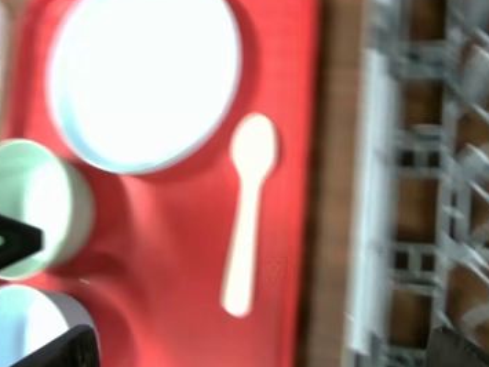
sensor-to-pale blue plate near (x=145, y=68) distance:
40 cm.
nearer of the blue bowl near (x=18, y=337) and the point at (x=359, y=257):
The point at (x=359, y=257).
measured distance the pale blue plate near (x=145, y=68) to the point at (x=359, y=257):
25 cm.
